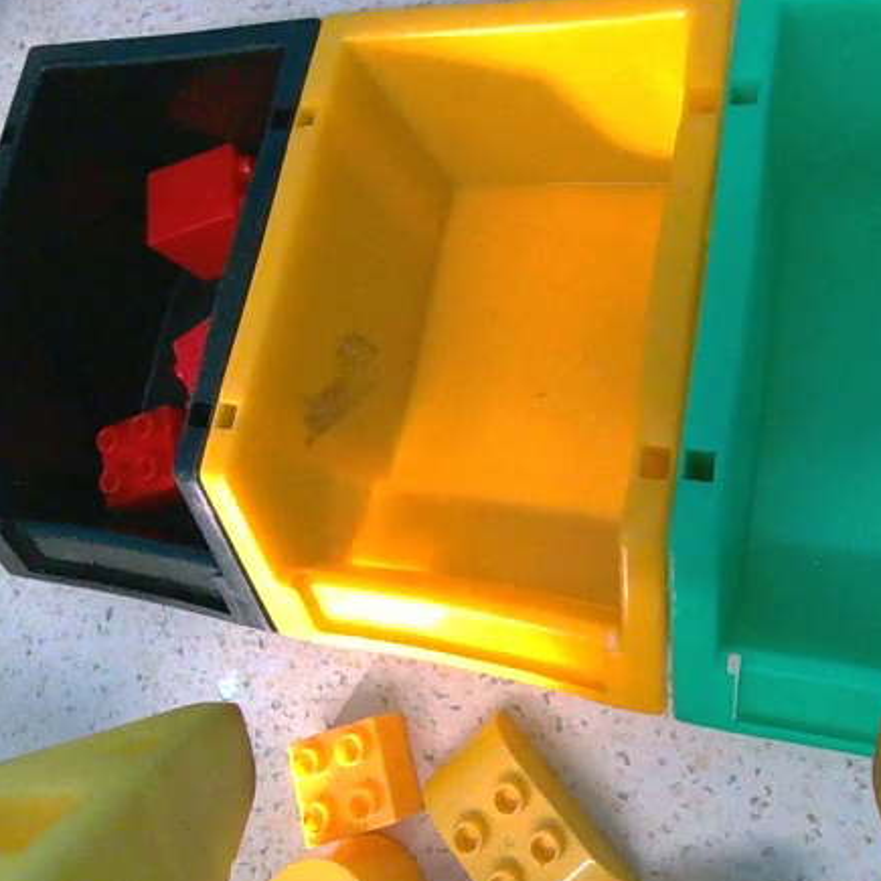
If the items were listed from top to bottom as they appear in the image, would the yellow brick at 549,871 come before the red lego at 197,193?
=> no
To line the yellow brick at 549,871 up horizontally with the red lego at 197,193 in the image, which way should it not slide, left or right?
=> right
If a robot asked for the item further right, in the camera's view, chose wrongly, which did it take, the red lego at 197,193 or the yellow brick at 549,871?
=> the red lego
